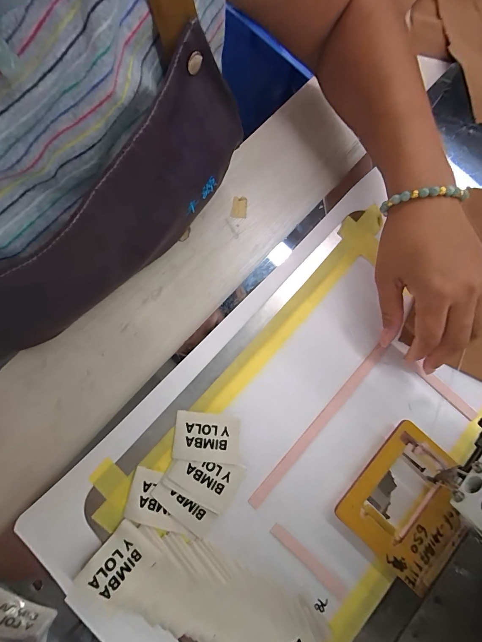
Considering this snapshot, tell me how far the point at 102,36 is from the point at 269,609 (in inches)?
15.88

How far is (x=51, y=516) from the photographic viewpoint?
258mm

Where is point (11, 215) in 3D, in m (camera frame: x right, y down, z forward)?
(-0.134, -0.062, 0.175)

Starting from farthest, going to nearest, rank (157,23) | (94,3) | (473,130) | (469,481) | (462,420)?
(473,130) → (462,420) → (469,481) → (157,23) → (94,3)

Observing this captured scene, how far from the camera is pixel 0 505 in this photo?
0.879 feet

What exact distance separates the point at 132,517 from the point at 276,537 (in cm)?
12.5

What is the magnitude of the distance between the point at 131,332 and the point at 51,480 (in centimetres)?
14.9

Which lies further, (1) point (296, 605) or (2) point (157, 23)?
(1) point (296, 605)

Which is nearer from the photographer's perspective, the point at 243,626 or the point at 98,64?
the point at 98,64

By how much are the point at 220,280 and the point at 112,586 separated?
279 millimetres

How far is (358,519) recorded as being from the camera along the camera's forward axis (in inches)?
9.97

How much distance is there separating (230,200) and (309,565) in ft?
1.198

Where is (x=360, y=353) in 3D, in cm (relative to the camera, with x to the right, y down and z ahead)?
(11.6, 3.2, 29.2)

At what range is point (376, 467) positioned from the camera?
0.264 metres

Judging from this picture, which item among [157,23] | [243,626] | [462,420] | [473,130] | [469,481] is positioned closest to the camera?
[157,23]

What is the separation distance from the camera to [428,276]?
227 mm

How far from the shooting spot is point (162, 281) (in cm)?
31.7

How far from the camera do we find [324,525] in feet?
0.886

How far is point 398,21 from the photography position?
26.1cm

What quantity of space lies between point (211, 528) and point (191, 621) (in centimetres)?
6.5

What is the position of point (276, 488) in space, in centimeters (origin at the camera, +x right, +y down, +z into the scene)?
(3.2, 15.4, 27.5)

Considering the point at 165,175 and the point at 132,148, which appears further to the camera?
the point at 165,175

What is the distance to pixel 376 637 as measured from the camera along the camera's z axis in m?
0.257
